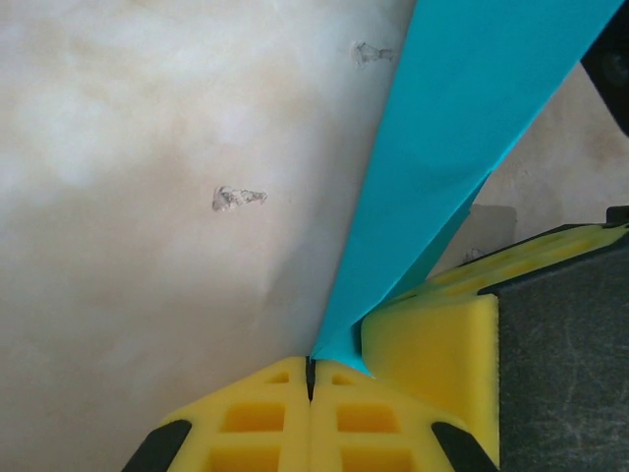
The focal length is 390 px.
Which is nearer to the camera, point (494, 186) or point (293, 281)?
point (293, 281)

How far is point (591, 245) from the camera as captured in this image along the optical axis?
7.5 centimetres

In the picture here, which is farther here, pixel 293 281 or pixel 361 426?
pixel 293 281

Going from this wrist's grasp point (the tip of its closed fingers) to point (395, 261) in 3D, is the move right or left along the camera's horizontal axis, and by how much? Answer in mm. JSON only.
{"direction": "right", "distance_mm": 20}

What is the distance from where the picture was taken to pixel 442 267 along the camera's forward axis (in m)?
0.121

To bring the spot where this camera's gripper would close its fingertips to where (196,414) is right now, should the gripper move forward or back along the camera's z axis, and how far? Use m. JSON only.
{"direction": "back", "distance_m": 0.028}

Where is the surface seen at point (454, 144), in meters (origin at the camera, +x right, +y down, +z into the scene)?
(0.033, -0.022, 0.088)

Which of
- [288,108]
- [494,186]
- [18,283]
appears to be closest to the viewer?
[18,283]

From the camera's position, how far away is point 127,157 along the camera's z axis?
0.079 meters

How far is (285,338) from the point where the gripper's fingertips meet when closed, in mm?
12

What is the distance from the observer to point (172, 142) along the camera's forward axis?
0.272 feet

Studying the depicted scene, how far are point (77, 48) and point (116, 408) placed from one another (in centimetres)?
7.3

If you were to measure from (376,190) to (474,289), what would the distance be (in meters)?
0.034

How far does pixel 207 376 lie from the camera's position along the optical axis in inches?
3.55

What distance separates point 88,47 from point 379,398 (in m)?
0.087

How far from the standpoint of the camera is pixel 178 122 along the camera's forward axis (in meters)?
0.083

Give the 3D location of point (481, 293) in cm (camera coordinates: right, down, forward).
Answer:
(3.4, 1.1, 7.5)

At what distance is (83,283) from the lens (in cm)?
7.7

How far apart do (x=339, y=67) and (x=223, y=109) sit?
34 millimetres

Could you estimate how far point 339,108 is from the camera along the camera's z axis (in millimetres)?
101

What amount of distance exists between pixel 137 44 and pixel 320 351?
80 millimetres

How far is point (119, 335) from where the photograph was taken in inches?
3.19

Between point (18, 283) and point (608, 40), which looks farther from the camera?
point (608, 40)

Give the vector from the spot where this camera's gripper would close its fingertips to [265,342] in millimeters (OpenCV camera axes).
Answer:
(-11, -9, 2)

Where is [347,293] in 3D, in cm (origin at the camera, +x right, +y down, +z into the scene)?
(1.0, 1.4, 9.8)

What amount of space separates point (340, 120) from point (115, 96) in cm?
5.3

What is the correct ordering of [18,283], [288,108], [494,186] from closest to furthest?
[18,283] → [288,108] → [494,186]
